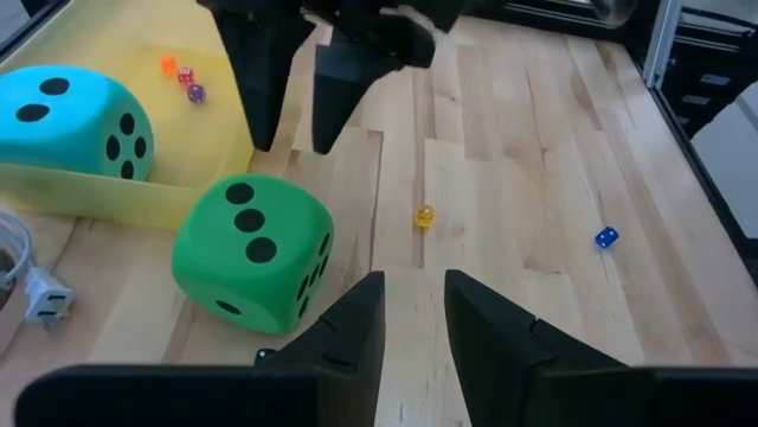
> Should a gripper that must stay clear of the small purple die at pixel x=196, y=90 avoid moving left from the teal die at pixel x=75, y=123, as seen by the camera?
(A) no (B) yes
(A) no
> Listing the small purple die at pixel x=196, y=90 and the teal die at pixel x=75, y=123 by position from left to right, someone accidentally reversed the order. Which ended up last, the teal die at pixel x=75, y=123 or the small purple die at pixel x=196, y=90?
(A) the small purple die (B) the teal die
(B) the teal die
